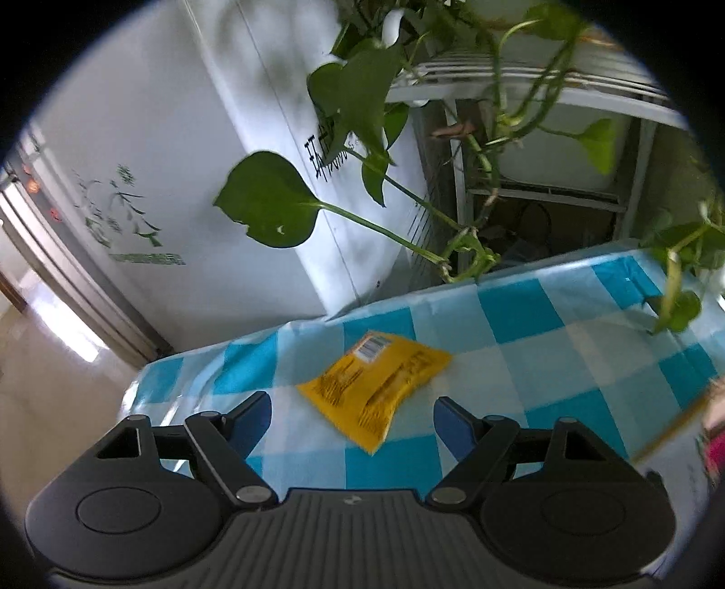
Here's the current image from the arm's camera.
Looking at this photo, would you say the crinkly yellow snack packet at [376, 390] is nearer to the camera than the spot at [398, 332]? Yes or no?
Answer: Yes.
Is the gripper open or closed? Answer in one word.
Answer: Open
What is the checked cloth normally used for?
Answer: Covering a table.
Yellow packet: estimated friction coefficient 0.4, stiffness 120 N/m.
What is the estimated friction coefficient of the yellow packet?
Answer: The yellow packet's estimated friction coefficient is 0.4.
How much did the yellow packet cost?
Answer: Can't tell from the photo.
